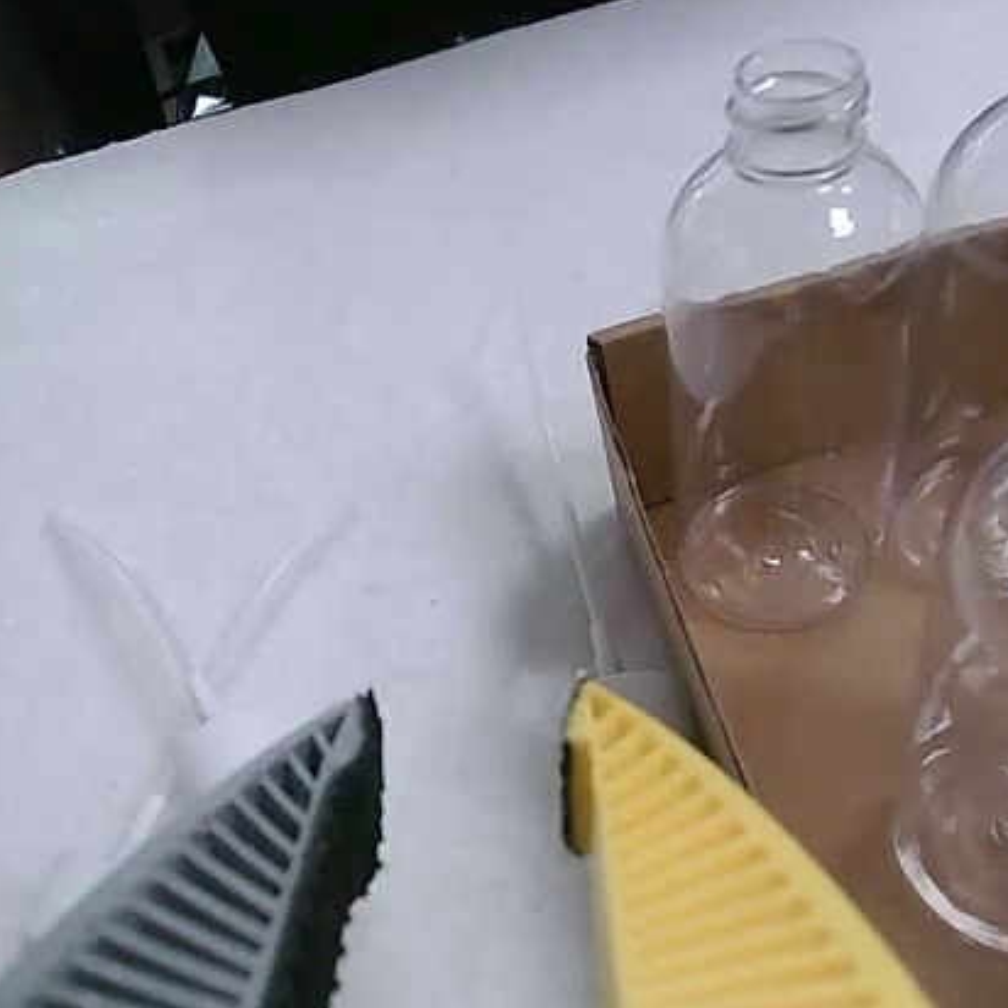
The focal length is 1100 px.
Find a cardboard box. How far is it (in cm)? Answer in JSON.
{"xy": [801, 710], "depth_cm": 21.8}
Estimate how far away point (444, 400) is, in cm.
29.7
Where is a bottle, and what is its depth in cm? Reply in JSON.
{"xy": [779, 497], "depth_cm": 23.7}
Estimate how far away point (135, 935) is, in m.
0.091
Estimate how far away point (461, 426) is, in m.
0.289
